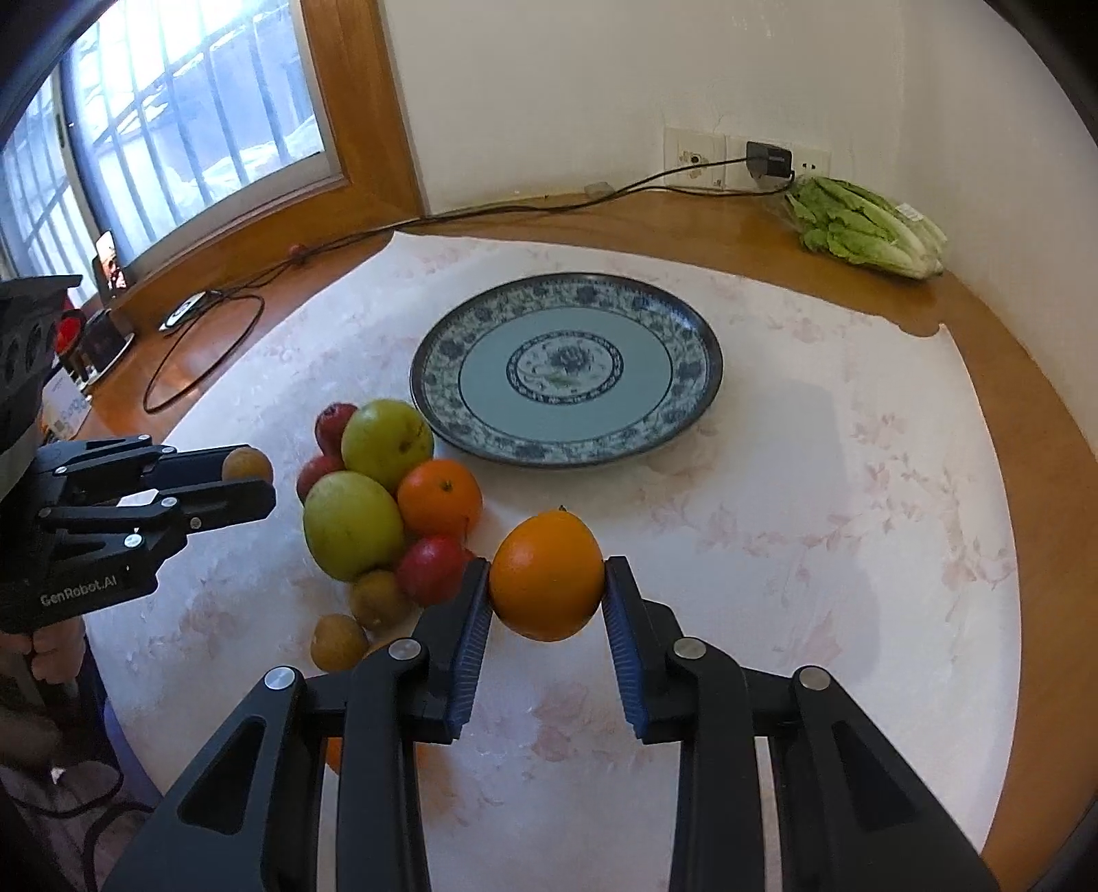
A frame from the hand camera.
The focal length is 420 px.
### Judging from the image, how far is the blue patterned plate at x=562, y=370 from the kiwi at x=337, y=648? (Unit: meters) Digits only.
0.185

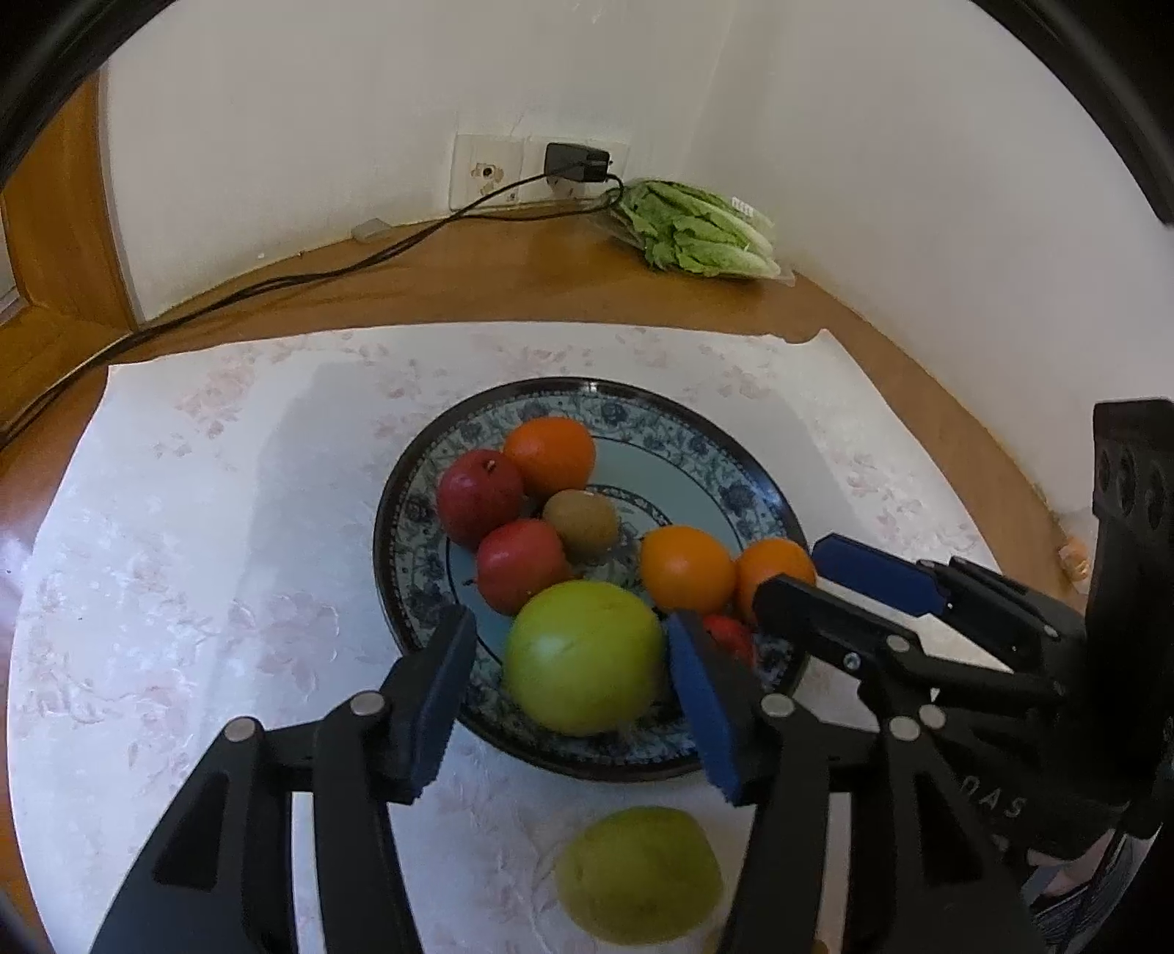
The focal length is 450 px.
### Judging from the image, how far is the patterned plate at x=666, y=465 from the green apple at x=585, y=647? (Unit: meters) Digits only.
0.127

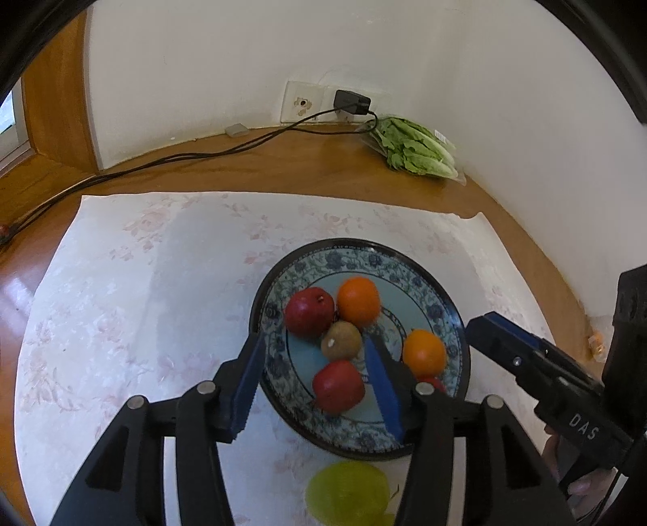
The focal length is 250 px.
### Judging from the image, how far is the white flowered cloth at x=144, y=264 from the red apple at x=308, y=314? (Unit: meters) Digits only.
0.145

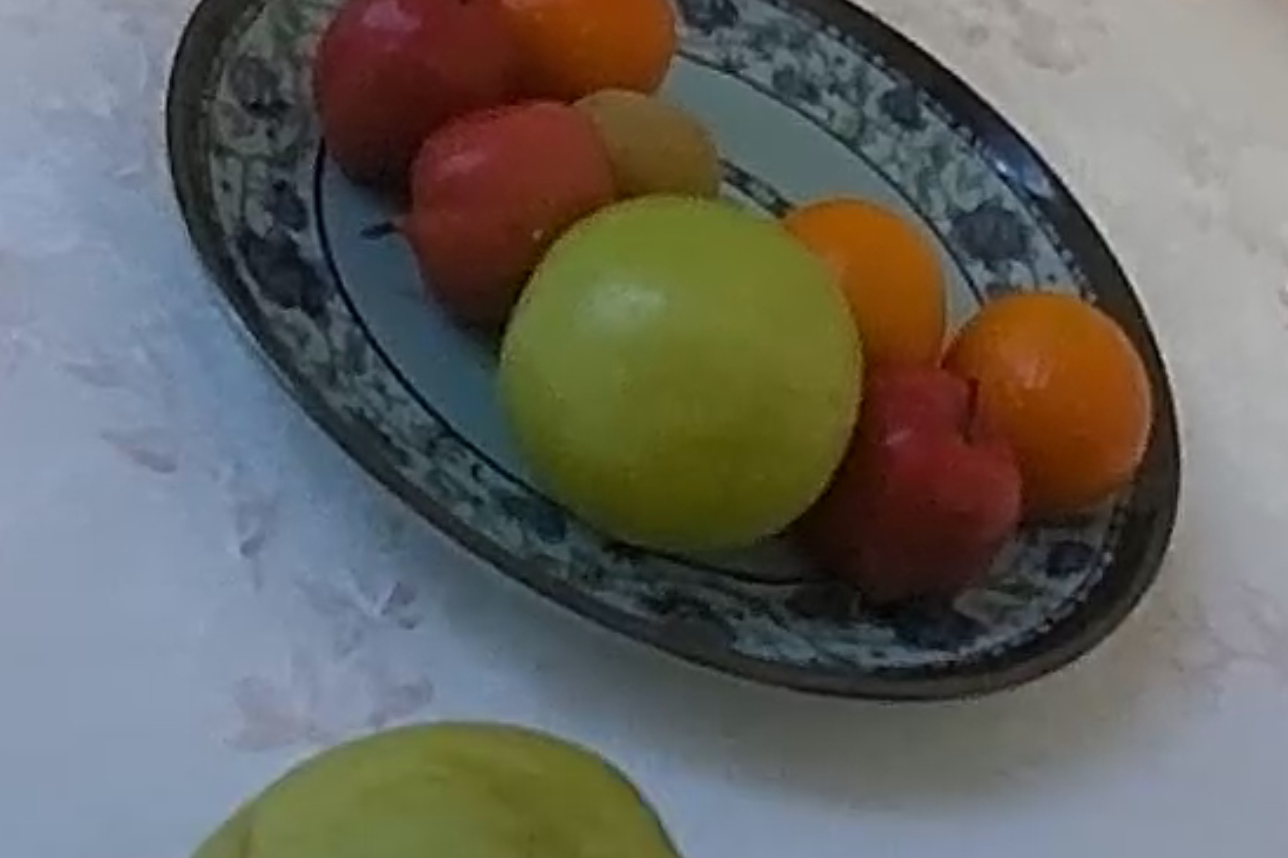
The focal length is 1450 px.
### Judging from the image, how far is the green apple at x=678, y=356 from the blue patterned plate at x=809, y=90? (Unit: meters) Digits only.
0.132

